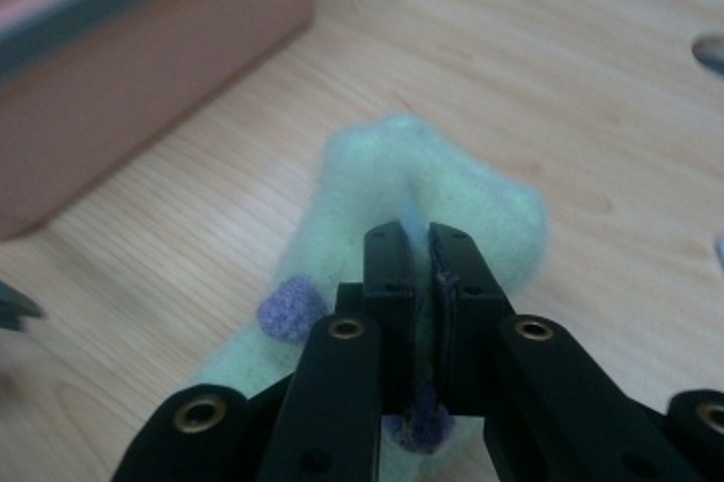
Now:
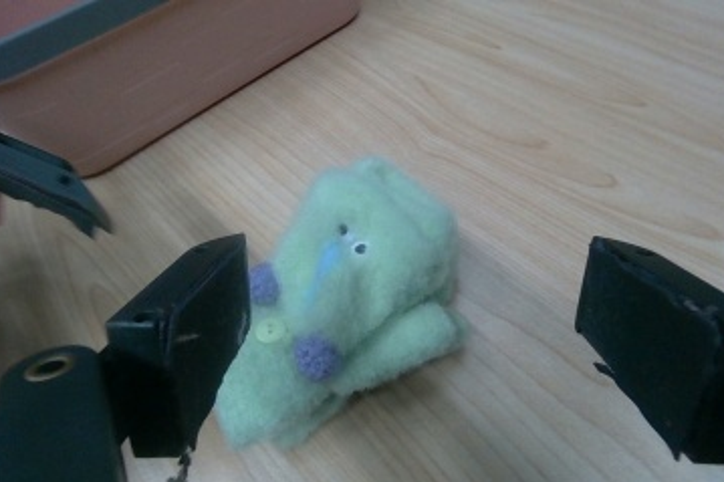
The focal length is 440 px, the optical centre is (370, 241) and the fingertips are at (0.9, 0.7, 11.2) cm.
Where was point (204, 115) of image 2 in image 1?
[156, 148]
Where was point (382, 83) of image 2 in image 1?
[358, 101]
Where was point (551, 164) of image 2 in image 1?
[549, 189]
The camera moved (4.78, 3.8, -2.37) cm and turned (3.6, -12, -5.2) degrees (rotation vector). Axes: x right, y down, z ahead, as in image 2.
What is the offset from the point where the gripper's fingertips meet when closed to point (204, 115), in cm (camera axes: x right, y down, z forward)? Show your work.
Match in image 1: (156, 148)
Lens distortion: small
With the camera's turn undone = (156, 148) rotated by (-3.6, 12, 5.2) degrees = (270, 169)
Disparity in x = 270 - 204 = 66 px
Pixels from centre = 270 - 370 = -100 px
Depth = (focal length * move right - pixels from centre * move ahead) / disparity = (440 * 4.78 - (-100) * (-2.37)) / 66 = (2103.2 - 237) / 66 = 1866.2 / 66 = 28.3 cm
Right of the camera = (x - centre x) * depth / focal length = (204 - 370) * 28.3 / 440 = -10.7 cm
Down from the camera = (y - centre y) * depth / focal length = (115 - 241) * 28.3 / 440 = -8.1 cm
From the fingertips = (right, down, depth) - fingertips = (-10.7, -8.1, 28.3) - (0.9, 0.7, 11.2) = (-11.6, -8.8, 17.1) cm
Between the fingers? no
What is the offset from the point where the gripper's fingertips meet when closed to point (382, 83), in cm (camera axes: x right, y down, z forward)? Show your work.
Match in image 1: (358, 101)
Lens distortion: small
With the camera's turn undone = (358, 101) rotated by (-3.6, 12, 5.2) degrees = (462, 132)
Disparity in x = 462 - 382 = 80 px
Pixels from centre = 462 - 370 = 92 px
Depth = (focal length * move right - pixels from centre * move ahead) / disparity = (440 * 4.78 - 92 * (-2.37)) / 80 = (2103.2 - (-218.04)) / 80 = 2321.24 / 80 = 29.0 cm
Right of the camera = (x - centre x) * depth / focal length = (382 - 370) * 29.0 / 440 = 0.8 cm
Down from the camera = (y - centre y) * depth / focal length = (83 - 241) * 29.0 / 440 = -10.4 cm
From the fingertips = (right, down, depth) - fingertips = (0.8, -10.4, 29.0) - (0.9, 0.7, 11.2) = (-0.1, -11.1, 17.8) cm
Between the fingers? no
